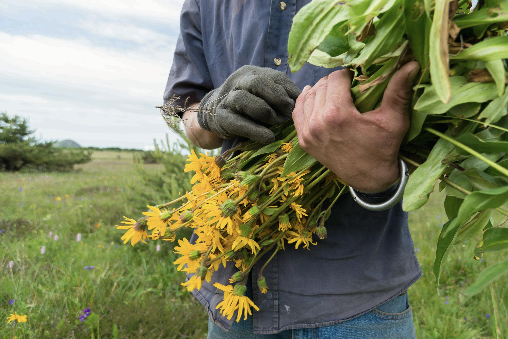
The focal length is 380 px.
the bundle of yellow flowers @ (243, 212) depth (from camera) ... 0.572 m
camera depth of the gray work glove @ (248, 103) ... 0.577 m
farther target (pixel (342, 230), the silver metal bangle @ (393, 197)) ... pixel (342, 230)
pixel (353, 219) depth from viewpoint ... 0.668 m
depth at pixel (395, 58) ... 0.422 m
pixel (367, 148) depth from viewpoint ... 0.463 m
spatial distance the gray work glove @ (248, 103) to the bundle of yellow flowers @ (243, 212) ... 0.166 m
